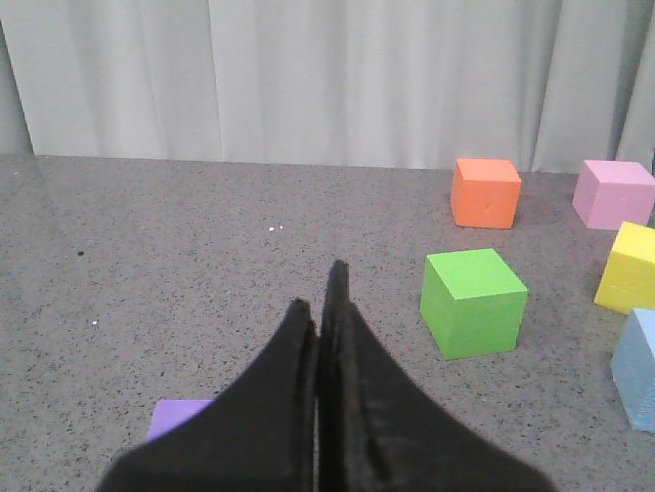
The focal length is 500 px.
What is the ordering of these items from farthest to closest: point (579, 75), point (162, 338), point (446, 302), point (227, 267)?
point (579, 75)
point (227, 267)
point (162, 338)
point (446, 302)

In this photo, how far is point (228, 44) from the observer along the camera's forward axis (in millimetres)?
661

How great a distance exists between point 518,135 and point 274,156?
13.53 inches

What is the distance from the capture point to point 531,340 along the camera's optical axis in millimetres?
425

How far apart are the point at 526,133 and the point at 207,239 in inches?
17.74

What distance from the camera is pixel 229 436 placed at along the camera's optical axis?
63mm

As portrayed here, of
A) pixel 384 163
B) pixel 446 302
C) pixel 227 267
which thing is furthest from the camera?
pixel 384 163

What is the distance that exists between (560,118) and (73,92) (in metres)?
0.670

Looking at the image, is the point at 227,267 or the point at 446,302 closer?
the point at 446,302

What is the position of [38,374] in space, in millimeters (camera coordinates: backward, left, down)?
(-393, 225, 117)

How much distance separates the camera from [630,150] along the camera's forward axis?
2.254 ft

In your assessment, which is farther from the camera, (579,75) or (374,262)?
(579,75)

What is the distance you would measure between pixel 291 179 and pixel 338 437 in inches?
24.43

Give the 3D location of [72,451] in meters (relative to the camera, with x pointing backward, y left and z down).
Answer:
(-0.336, 0.170, 0.151)

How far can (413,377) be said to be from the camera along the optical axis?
0.389 m

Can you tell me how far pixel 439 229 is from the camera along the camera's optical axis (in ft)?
1.899

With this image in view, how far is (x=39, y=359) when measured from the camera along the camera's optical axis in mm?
408

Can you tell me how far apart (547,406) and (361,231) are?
0.271 metres

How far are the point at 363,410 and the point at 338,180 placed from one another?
62.3 centimetres

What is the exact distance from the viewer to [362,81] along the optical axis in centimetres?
67.7

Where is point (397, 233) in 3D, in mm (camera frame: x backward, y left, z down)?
(-572, -79, 11)

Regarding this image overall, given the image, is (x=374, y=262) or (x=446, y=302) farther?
(x=374, y=262)

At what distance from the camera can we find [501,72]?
654mm
